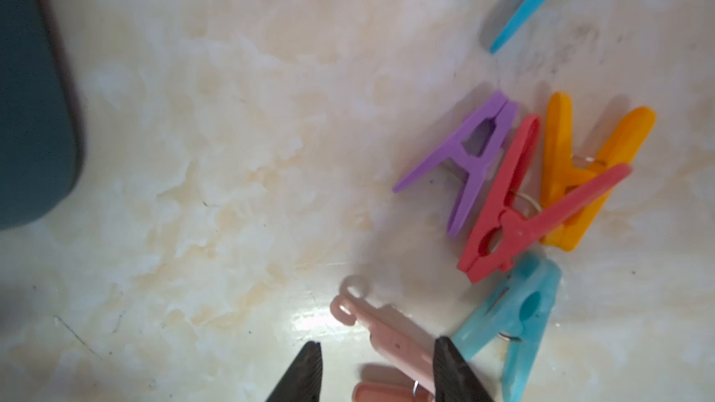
If the purple clothespin at column 498, row 110 swapped spots with whatever lies at the centre of the frame, would the centre item head right or left?
right

If the image were mistakenly rotated 180 degrees, which side of centre would the red clothespin at column 501, row 220 land on, right or left?
left

When the gripper slides sideways to push the red clothespin at column 501, row 220, which side of the gripper leads, right or left, from the camera's view?
right

Relative to the purple clothespin at column 498, row 110, is steering to the left a move toward or away from it?
away from

As the camera sees it, are both 'the gripper isn't left of the blue clothespin at column 512, row 314' and 'the blue clothespin at column 512, row 314 isn't right of the gripper' true?
no

